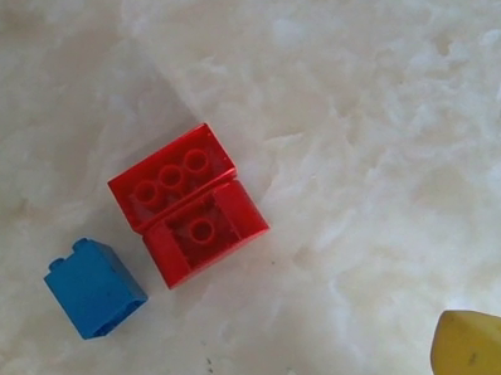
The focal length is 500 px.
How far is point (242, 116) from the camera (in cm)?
29.5
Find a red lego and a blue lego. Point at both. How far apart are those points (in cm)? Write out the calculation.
Red lego: at (183, 170), depth ~ 27.2 cm
Blue lego: at (91, 283), depth ~ 24.8 cm
Gap across the image ~ 7.2 cm
Depth gap = 27.2 - 24.8 = 2.4 cm
Total distance = sqrt(gap across the image**2 + depth gap**2) = sqrt(7.2**2 + 2.4**2) = 7.6 cm
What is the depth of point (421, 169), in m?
0.27
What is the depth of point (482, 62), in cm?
28.1
